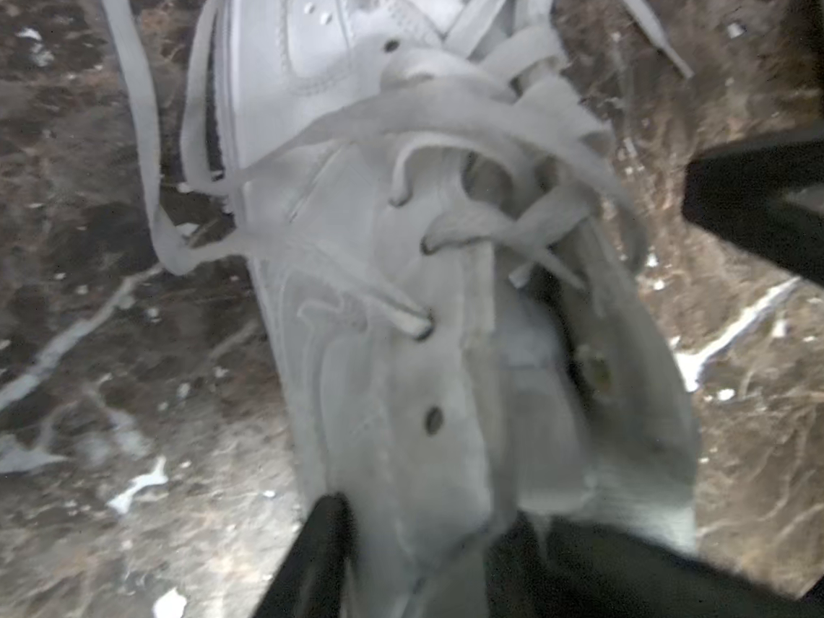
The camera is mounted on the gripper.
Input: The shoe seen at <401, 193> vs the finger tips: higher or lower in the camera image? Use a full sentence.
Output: The shoe seen at <401, 193> is higher in the camera image.
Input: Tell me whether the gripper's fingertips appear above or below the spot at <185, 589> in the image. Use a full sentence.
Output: The gripper's fingertips appear above the spot at <185, 589> in the image.
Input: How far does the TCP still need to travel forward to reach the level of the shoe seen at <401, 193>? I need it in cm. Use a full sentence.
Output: Ignoring sideways offset, the shoe seen at <401, 193> is ahead of the fingertips along the gripper's axis by 2.2 cm.
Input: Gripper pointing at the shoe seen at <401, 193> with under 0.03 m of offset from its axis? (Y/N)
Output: N
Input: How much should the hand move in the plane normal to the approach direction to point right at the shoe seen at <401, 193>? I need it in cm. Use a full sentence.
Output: The alignment correction needed for the shoe seen at <401, 193> in gripper coordinates is 0.1 cm to the left and 5.4 cm up.
